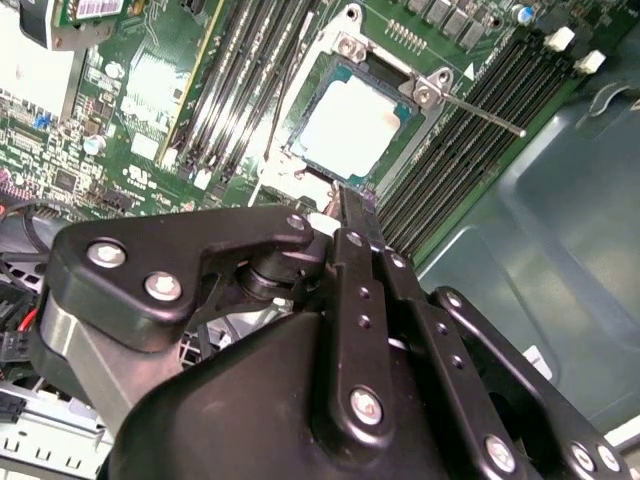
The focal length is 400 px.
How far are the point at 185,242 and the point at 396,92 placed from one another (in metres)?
0.156

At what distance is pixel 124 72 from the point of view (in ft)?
0.667

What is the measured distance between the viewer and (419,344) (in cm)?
8.9

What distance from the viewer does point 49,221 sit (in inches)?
10.58

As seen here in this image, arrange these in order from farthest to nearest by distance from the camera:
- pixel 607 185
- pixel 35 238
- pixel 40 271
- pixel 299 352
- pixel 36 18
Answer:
pixel 40 271 > pixel 35 238 > pixel 607 185 > pixel 36 18 > pixel 299 352

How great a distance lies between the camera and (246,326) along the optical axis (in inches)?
11.69

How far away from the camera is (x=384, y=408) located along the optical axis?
0.064 meters

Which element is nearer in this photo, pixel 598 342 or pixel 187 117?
pixel 598 342

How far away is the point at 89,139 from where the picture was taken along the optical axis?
0.217 meters

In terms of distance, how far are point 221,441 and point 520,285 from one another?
167mm

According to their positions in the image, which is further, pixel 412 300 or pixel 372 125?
pixel 372 125

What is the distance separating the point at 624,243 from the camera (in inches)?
5.89

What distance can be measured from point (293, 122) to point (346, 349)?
0.164 metres

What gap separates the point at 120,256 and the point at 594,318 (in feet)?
0.521

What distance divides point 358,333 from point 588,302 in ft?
0.391

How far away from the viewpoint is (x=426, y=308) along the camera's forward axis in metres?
0.099

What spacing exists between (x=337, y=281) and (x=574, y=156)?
164 millimetres

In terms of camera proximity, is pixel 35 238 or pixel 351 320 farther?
pixel 35 238

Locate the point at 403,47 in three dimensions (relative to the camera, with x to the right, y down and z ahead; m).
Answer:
(0.042, -0.094, 0.194)

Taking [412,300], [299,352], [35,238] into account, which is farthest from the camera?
[35,238]

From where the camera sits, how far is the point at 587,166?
183 mm

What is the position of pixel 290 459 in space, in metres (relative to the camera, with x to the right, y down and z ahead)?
(-0.004, 0.032, 0.057)

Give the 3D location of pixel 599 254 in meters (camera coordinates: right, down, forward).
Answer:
(0.112, 0.007, 0.157)
